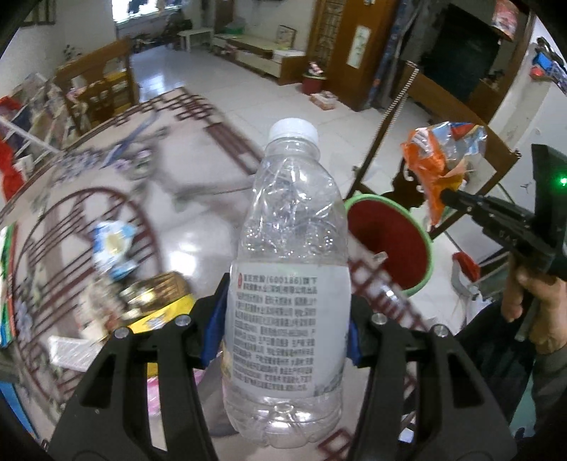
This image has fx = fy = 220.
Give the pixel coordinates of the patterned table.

106,199

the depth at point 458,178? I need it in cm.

Around 16cm.

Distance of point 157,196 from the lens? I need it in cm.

Around 32cm.

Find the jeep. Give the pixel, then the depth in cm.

Not visible.

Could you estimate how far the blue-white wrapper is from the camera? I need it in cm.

Around 23cm.

